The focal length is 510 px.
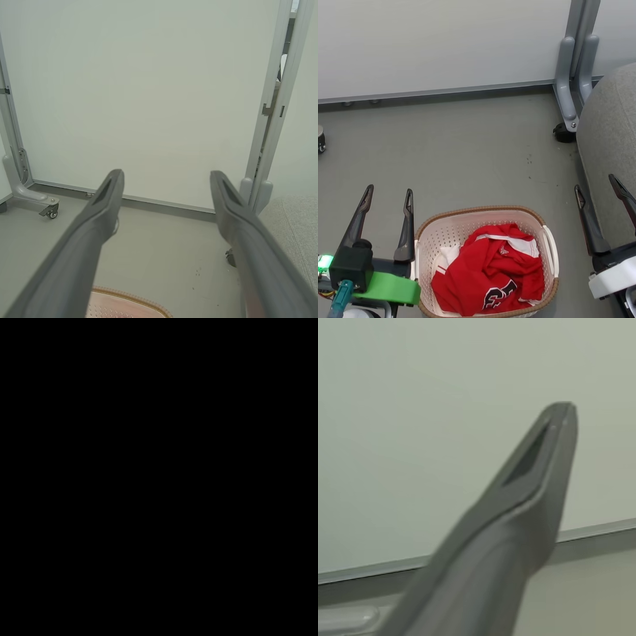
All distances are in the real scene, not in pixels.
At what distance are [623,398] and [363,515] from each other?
0.44 meters

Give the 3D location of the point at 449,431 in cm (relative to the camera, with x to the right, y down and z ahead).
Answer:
(-3.9, -6.8, 80.8)

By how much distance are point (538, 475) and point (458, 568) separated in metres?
0.02

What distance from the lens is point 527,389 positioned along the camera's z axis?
75.9cm

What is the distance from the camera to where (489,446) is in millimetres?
811

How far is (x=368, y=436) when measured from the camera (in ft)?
2.71

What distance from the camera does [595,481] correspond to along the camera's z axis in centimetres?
82.1

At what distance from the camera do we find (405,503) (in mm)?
878

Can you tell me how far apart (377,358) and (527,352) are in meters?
0.20

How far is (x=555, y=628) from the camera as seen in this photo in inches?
31.87

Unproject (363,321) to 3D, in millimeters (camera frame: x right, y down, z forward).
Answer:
(-149, -209, 742)

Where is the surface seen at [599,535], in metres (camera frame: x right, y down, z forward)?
(0.220, 0.112, 0.959)

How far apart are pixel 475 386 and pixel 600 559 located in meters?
0.38

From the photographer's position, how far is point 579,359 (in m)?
0.73

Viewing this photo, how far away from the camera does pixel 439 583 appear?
75mm

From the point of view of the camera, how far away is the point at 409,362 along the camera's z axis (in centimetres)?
76.2
